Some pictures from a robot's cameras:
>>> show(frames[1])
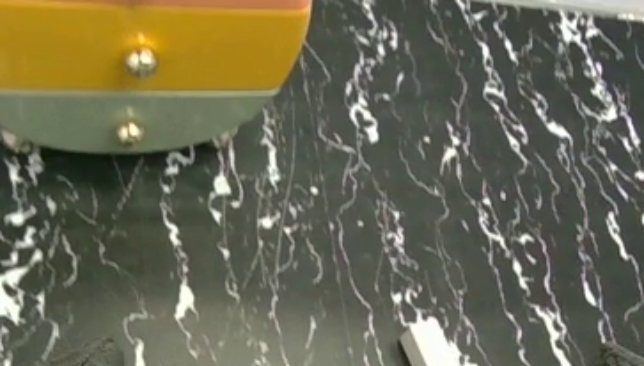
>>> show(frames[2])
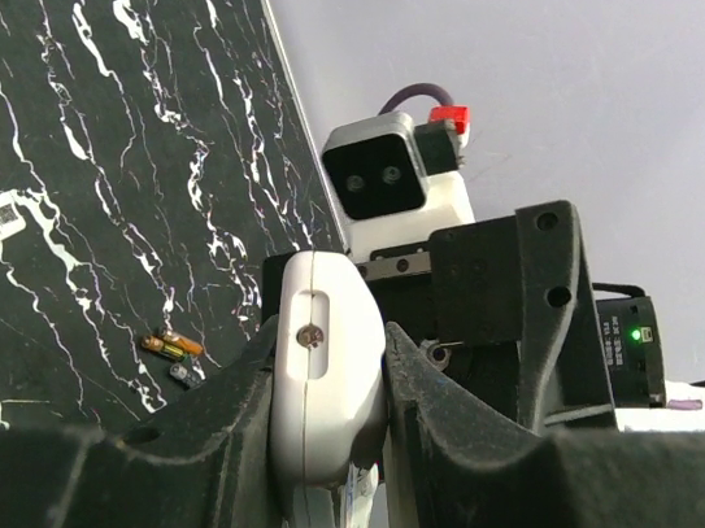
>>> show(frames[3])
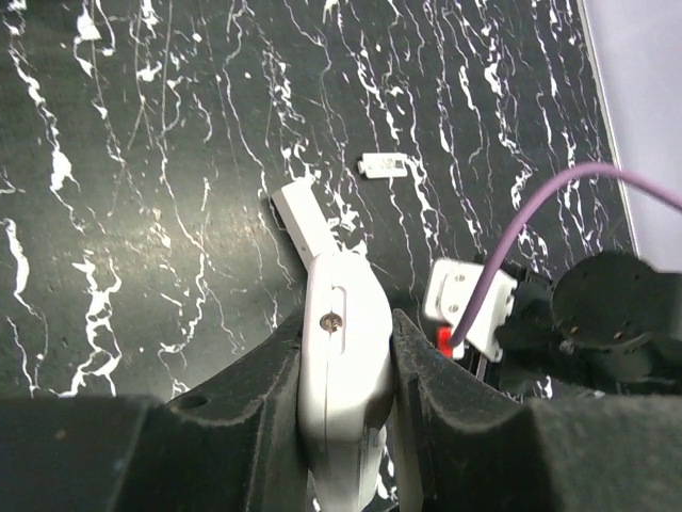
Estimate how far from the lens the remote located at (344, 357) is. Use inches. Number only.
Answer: 3.9
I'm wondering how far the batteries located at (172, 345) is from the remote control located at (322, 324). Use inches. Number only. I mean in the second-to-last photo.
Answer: 14.1
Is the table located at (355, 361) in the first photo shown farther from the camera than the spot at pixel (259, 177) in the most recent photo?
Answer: yes
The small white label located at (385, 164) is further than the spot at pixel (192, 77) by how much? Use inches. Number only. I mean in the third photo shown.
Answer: 3.2
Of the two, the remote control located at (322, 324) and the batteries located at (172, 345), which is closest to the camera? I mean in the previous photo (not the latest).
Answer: remote control
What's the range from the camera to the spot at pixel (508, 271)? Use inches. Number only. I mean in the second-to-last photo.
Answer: 8.8
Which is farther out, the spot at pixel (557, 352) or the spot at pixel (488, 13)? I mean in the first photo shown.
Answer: spot at pixel (488, 13)
